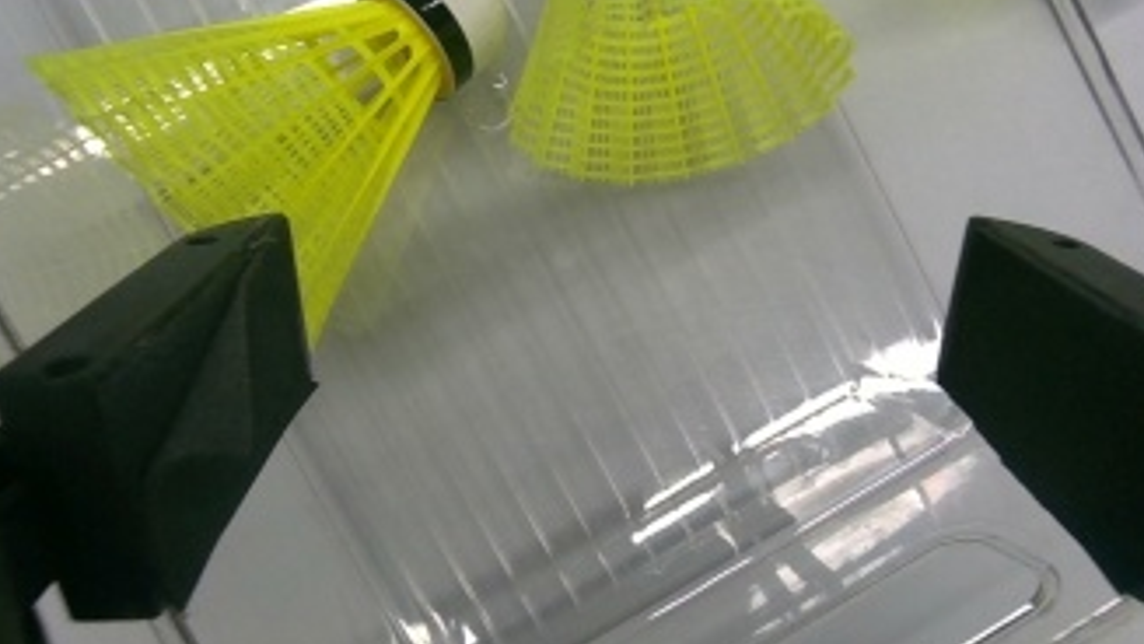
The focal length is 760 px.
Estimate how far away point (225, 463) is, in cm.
7.9
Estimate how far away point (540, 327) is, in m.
0.18
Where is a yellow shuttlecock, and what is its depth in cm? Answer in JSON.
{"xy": [687, 68], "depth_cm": 16.7}
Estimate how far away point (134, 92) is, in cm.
11.4
